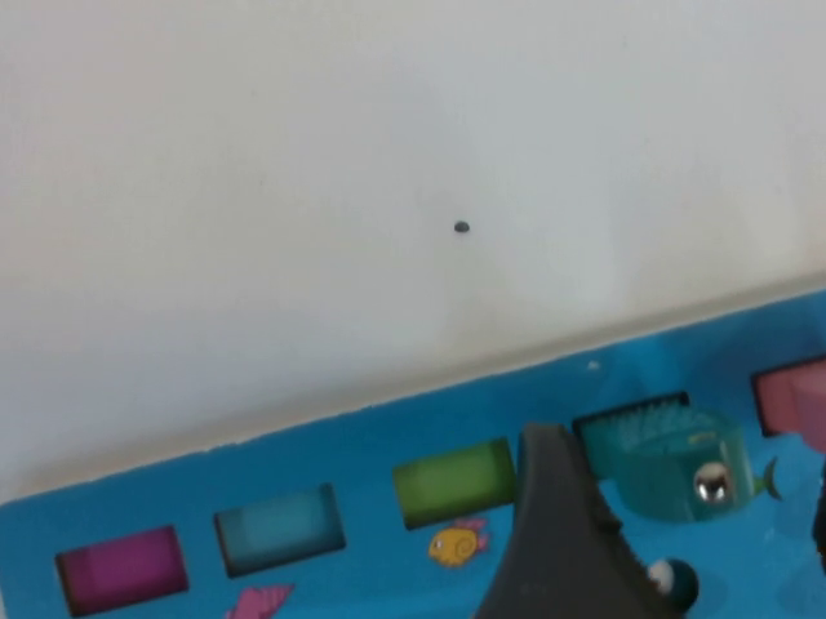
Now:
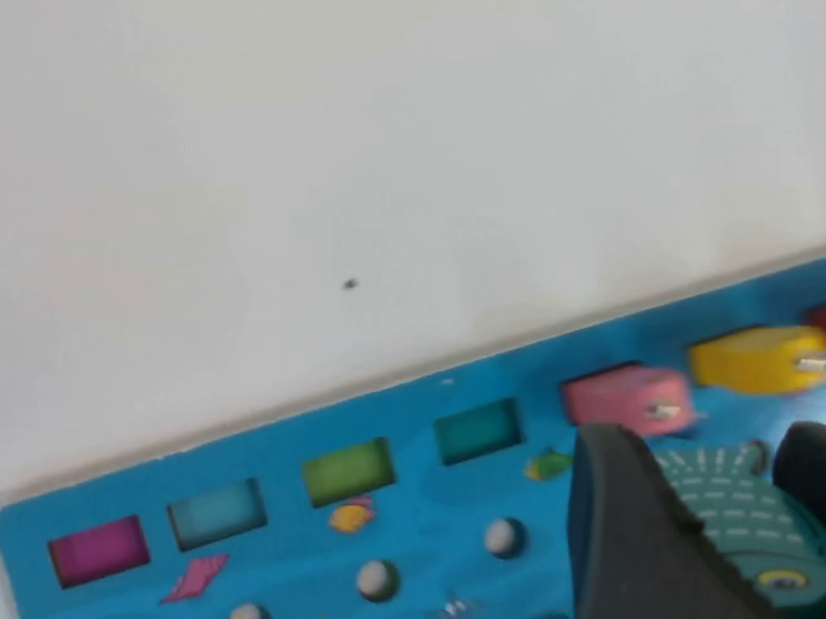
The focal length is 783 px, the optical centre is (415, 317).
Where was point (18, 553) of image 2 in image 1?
[18, 569]
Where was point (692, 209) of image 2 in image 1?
out of view
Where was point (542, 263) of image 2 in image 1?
[729, 210]
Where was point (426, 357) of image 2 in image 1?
[563, 333]
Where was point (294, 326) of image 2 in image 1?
[388, 284]
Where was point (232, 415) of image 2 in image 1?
[303, 399]
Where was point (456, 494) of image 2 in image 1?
hidden
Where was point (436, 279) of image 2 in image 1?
[582, 226]
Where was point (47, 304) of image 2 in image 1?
[65, 241]
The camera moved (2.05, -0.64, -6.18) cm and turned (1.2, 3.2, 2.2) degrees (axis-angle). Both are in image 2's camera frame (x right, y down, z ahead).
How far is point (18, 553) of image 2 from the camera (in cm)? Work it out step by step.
In image 1: (18, 569)
Lens distortion: small
Corrected for the turn = (18, 569) rotated by (-1.2, -3.2, -2.2) degrees = (-31, 612)
Shift in y = 612 - 553 = 59 px
Pixels from centre = 612 - 317 = 295 px
Depth = (focal length * move down - pixels from centre * move ahead) / shift = (783 * (-0.64) - 295 * (-6.18)) / 59 = (-501.12 - (-1823.1)) / 59 = 1321.98 / 59 = 22.4 cm
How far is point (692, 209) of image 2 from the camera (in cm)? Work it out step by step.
In image 1: out of view, so can't triangulate
Estimated depth ~ 25.0 cm
